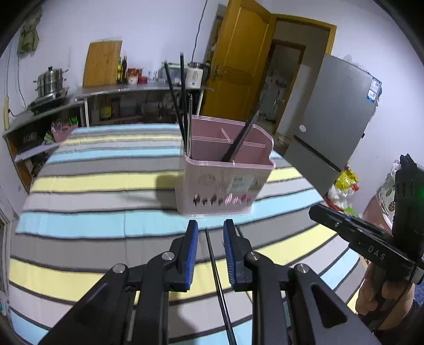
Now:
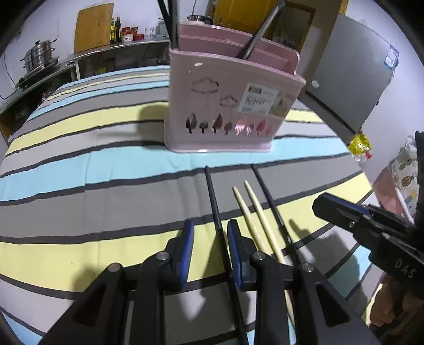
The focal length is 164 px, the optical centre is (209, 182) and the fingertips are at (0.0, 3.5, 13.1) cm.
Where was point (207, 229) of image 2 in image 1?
[207, 266]
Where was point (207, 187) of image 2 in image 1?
[206, 241]
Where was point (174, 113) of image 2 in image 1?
[186, 194]
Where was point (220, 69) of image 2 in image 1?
[216, 170]
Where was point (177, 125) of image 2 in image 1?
[188, 201]
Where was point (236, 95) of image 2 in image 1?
[226, 183]
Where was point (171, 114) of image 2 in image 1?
[183, 194]
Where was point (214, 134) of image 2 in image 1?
[211, 205]
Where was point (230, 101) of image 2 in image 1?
[222, 186]
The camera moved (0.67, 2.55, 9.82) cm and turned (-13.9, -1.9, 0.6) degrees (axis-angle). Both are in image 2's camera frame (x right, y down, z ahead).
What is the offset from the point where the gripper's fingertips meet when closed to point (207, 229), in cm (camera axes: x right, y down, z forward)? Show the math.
In image 1: (207, 266)
Lens distortion: small
With the camera's turn undone = (207, 266) rotated by (13.9, 1.9, -0.6) degrees = (213, 221)
Shift in y = 221 - 229 = -8 px, too small to triangulate
Depth ≈ 13.5 cm
Right of the camera = (x - centre x) * depth / focal length = (207 - 209) * 13.5 / 164 = -0.2 cm
Down from the camera = (y - centre y) * depth / focal length = (229 - 182) * 13.5 / 164 = 3.9 cm
Offset = (right, down, depth) - fingertips = (-0.2, 3.9, 13.5) - (0.0, 3.5, 13.1) = (-0.2, 0.4, 0.4) cm
Between the fingers? yes
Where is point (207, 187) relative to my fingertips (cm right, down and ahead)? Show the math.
In image 1: (206, 241)
Lens distortion: too large to triangulate
Depth ≈ 15.8 cm
Right of the camera = (x - centre x) * depth / focal length = (207 - 209) * 15.8 / 164 = -0.2 cm
Down from the camera = (y - centre y) * depth / focal length = (187 - 182) * 15.8 / 164 = 0.5 cm
Offset = (right, down, depth) - fingertips = (-0.2, 0.5, 15.8) - (0.0, 3.5, 13.1) = (-0.2, -3.0, 2.7) cm
Between the fingers? no
